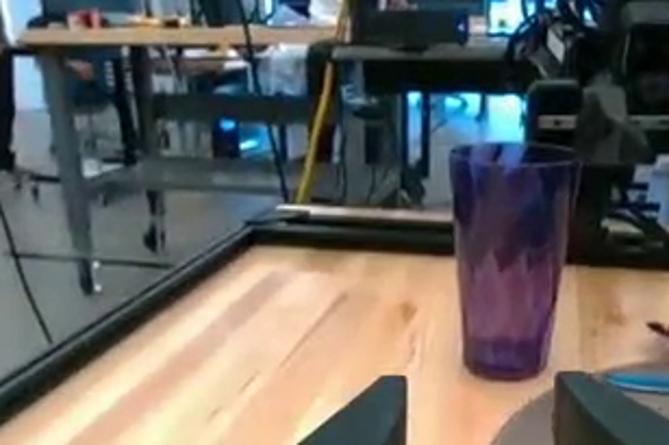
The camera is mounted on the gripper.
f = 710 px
[request] To blur out the purple cup for privacy, which half of the image should I blur, left or right?
a: left
b: right
[reply] b
[request] Where would the purple cup land, bottom or top, once the image is given a quarter-turn counterclockwise?
a: top
b: bottom
[reply] a
